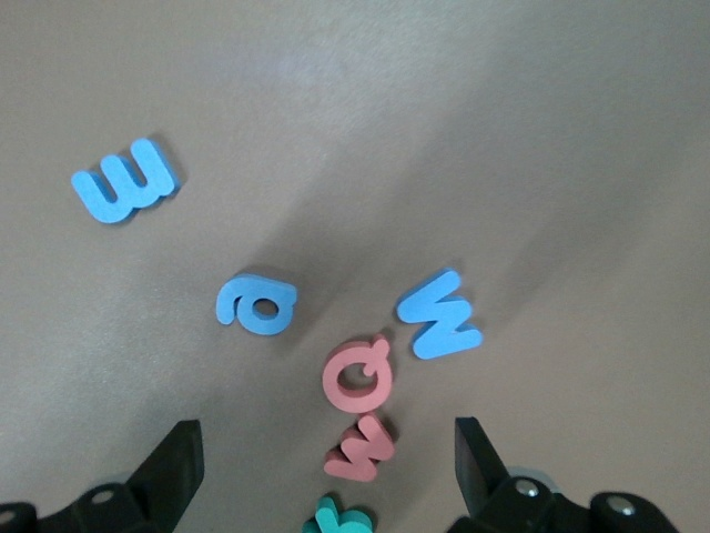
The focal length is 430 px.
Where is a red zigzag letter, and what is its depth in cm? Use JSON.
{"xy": [353, 463], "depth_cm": 20.5}
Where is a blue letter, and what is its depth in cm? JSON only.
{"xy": [427, 302], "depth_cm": 19.2}
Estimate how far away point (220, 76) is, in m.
0.174
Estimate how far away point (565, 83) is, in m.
0.185
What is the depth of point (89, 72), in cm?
17.0
